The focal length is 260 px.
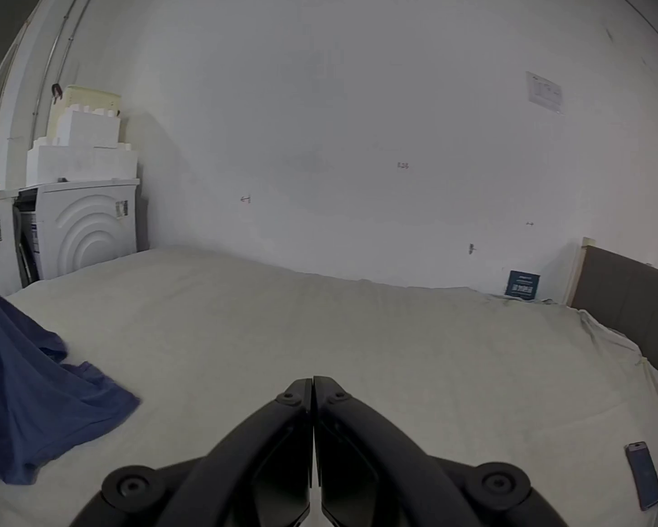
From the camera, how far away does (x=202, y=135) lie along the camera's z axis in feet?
3.397

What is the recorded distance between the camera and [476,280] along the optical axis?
100.1 centimetres

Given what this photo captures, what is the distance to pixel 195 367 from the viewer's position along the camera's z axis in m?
0.380

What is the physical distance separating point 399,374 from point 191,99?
1.421 metres

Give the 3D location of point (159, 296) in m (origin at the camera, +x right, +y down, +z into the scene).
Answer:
(-0.461, 0.089, 0.599)

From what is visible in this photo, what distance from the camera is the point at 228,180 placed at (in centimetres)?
107.0

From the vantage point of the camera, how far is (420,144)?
91.3 centimetres

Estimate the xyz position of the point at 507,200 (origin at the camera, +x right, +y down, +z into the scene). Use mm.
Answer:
(753, -267, 902)

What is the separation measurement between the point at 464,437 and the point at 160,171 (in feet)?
5.084

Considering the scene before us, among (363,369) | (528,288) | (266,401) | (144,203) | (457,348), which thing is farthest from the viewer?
(144,203)

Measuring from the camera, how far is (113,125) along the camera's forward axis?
2.678ft

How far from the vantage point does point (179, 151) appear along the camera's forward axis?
1071mm

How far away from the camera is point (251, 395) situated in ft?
1.139

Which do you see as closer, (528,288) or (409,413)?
(409,413)

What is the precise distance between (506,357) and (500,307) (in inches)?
14.66

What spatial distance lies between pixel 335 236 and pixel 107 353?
2.875 feet

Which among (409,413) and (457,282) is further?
(457,282)

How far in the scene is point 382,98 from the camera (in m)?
0.887

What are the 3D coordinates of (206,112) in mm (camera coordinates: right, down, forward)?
(-573, -724, 1003)

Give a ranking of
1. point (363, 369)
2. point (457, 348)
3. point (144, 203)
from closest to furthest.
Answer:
point (363, 369), point (457, 348), point (144, 203)

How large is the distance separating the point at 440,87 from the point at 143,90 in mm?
1556

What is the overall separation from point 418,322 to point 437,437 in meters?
0.383

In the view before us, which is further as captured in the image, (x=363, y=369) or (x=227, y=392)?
(x=363, y=369)
